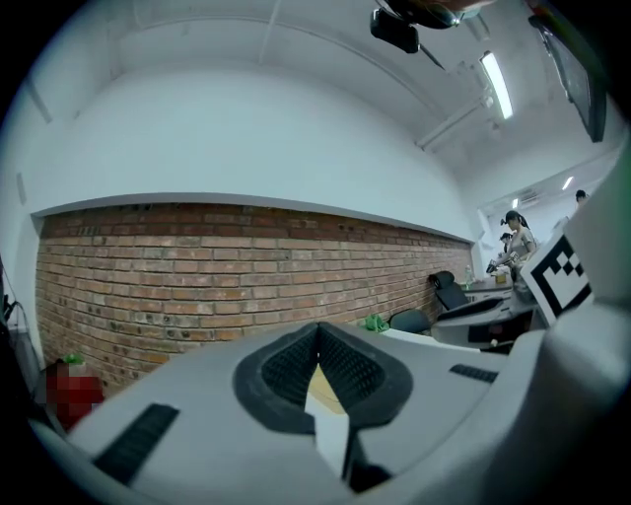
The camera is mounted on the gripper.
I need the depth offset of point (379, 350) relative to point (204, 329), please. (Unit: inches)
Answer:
-16.7 inches
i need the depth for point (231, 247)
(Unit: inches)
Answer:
24.0 inches
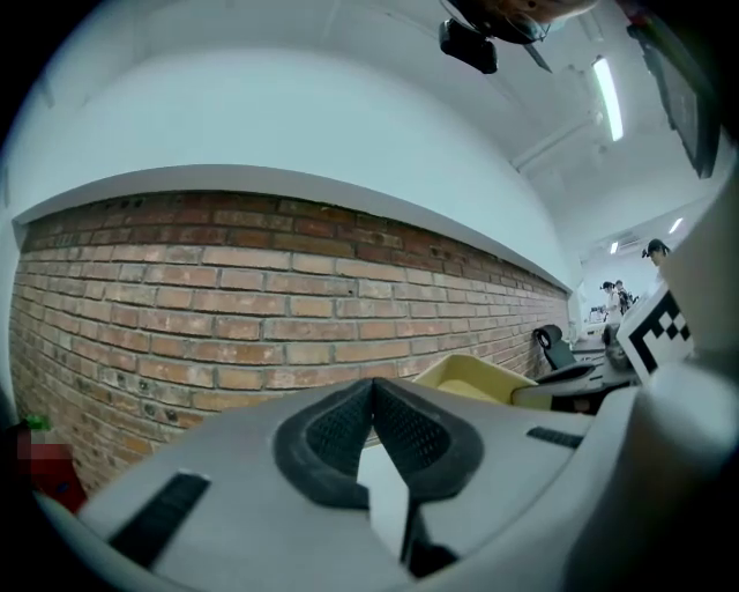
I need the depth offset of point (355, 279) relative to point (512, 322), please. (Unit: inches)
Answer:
-12.5 inches
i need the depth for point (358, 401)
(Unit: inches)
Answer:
3.6 inches
